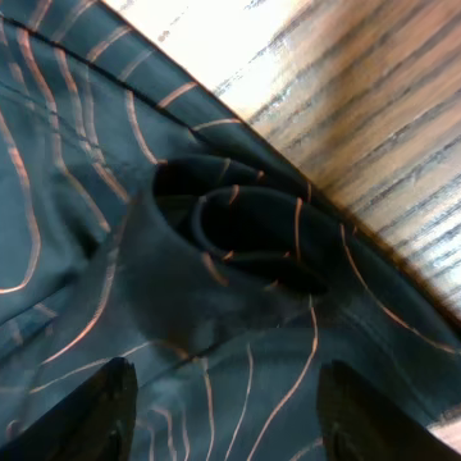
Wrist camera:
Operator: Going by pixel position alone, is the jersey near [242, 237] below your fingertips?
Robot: No.
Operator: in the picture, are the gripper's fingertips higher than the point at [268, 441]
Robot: Yes.
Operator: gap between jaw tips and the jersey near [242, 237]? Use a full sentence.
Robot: The straight-line distance between the gripper tips and the jersey near [242, 237] is 3.5 cm.
